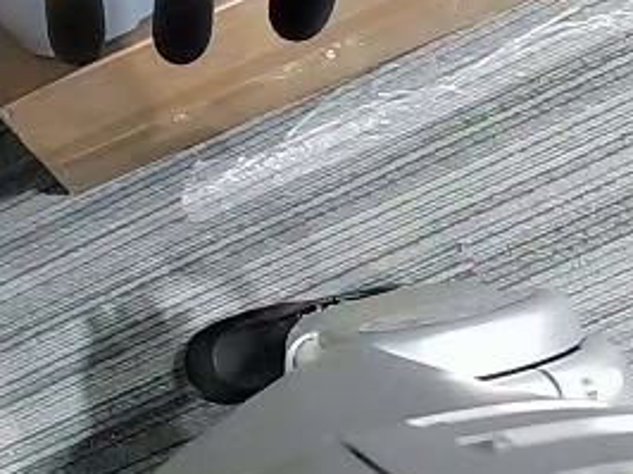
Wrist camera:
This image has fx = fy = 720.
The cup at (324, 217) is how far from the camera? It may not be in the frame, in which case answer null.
null
